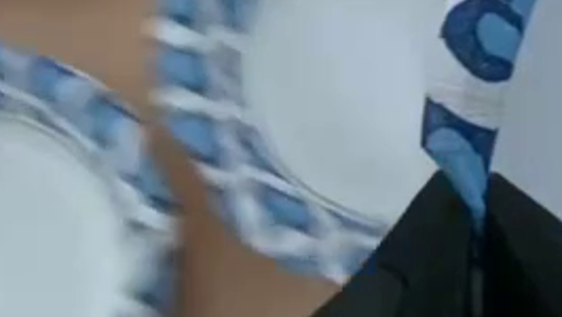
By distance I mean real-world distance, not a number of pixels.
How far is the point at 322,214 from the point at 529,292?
18.2cm

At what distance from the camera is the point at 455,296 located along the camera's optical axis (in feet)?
0.221

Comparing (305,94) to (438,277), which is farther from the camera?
(305,94)

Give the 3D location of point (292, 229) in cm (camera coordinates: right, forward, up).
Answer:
(0.5, 24.1, -2.4)

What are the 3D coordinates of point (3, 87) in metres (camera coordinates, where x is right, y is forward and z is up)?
(-0.101, 0.276, 0.027)

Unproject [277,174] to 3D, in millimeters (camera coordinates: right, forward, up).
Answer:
(0, 265, -6)

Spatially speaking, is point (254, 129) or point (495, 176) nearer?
point (495, 176)

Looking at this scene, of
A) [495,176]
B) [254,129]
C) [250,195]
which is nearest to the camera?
[495,176]

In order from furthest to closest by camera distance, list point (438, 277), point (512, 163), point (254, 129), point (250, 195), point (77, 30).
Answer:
point (77, 30), point (254, 129), point (250, 195), point (512, 163), point (438, 277)

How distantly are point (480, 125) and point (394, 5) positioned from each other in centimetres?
21.1

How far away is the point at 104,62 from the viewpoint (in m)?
0.307

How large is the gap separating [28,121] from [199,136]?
0.270 feet

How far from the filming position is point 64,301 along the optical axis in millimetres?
293

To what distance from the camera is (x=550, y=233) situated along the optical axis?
0.079m

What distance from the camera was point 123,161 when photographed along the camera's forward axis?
254 millimetres

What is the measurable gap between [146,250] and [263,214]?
0.136ft

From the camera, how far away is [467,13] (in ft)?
0.266

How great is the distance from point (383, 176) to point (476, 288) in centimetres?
18.0

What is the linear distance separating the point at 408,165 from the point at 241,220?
72 millimetres

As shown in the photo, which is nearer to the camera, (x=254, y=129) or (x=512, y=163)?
(x=512, y=163)

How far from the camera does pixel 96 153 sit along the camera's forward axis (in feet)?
0.875

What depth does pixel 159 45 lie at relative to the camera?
257 millimetres

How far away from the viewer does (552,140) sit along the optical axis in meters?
0.136
